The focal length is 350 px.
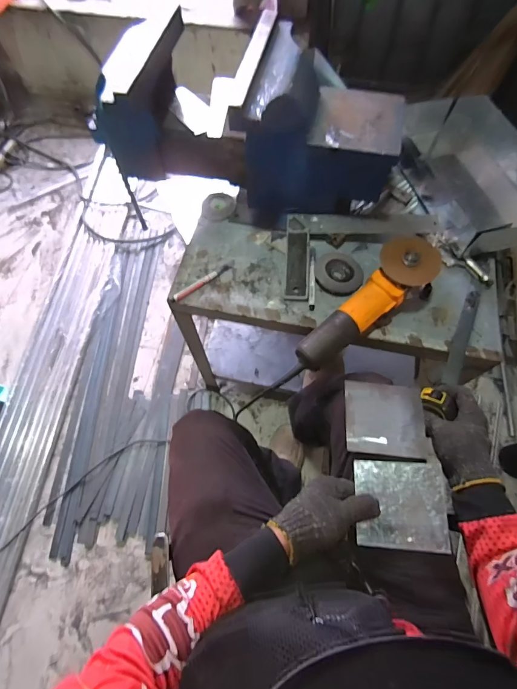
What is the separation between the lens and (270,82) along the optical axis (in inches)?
21.13

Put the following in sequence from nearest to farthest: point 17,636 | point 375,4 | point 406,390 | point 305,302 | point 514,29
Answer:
1. point 406,390
2. point 305,302
3. point 17,636
4. point 514,29
5. point 375,4

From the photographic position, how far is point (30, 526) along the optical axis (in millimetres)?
988

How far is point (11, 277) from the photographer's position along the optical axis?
1.328 metres

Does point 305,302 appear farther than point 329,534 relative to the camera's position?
Yes

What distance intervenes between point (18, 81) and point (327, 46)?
1.416m

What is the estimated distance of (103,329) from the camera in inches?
48.48

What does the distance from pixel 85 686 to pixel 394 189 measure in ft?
2.956

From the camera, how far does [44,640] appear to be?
89.0 centimetres

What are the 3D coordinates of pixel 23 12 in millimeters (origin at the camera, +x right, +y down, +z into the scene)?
(-934, -1323, 1414)

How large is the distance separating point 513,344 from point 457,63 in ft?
3.499

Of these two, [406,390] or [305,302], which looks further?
[305,302]

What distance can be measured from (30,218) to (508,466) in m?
1.932

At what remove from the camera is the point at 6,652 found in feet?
2.881

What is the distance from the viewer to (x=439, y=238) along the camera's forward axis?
0.715m

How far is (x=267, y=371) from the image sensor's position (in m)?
1.030

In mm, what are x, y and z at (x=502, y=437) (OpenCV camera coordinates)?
(746, 285, 1087)

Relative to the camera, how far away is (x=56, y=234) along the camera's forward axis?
1.410m

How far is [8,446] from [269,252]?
0.985 metres

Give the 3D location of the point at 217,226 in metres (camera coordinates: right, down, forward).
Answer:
(-0.085, -0.245, 0.738)

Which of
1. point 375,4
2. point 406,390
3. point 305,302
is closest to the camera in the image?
point 406,390

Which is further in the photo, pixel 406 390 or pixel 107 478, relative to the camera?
pixel 107 478

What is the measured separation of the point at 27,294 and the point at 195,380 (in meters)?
0.708
